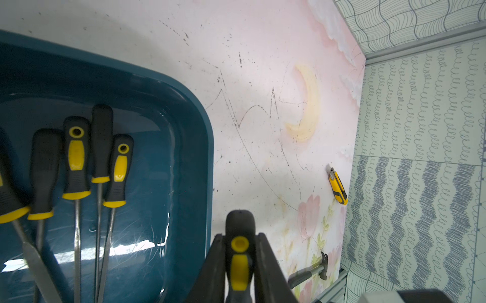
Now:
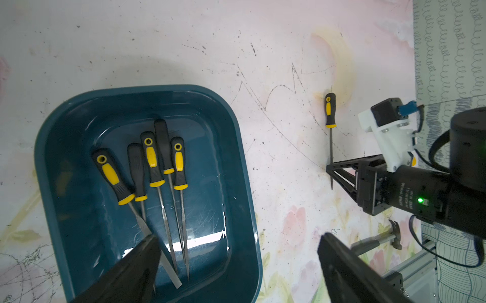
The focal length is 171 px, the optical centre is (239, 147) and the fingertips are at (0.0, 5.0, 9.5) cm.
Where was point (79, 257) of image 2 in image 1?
out of view
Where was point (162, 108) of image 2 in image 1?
[111, 92]
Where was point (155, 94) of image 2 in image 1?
[104, 69]
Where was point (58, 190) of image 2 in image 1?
out of view
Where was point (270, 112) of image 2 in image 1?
[243, 131]
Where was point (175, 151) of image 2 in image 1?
[117, 153]
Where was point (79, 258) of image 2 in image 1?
out of view
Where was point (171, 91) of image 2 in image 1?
[131, 74]
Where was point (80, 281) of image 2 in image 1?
out of view
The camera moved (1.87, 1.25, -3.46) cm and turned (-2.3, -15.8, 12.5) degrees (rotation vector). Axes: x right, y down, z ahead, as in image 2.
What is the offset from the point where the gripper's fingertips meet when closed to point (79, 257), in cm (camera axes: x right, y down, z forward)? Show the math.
In image 1: out of view, so can't triangulate
Depth ~ 14.4 cm
Right of the camera ~ -13.5 cm
Down from the camera ~ 8.7 cm
Offset = (right, down, depth) - fingertips = (-13.5, 8.7, 14.4) - (0.0, 5.0, 9.5) = (-13.5, 3.7, 4.9) cm
Is that point where the fingertips would close? no
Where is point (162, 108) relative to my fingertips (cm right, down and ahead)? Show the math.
In image 1: (111, 92)
Lens distortion: small
Corrected for the turn = (111, 92) rotated by (2.3, 15.8, -12.5) degrees = (164, 114)
Parallax in y = 114 - 108 = 6 px, too small to triangulate
Depth ~ 20.2 cm
Right of the camera ~ -9.1 cm
Down from the camera ~ -4.3 cm
Offset = (right, down, depth) - fingertips = (-9.1, -4.3, 20.2) - (0.0, 5.0, 9.5) = (-9.1, -9.3, 10.7) cm
Is that point where the fingertips would close? no
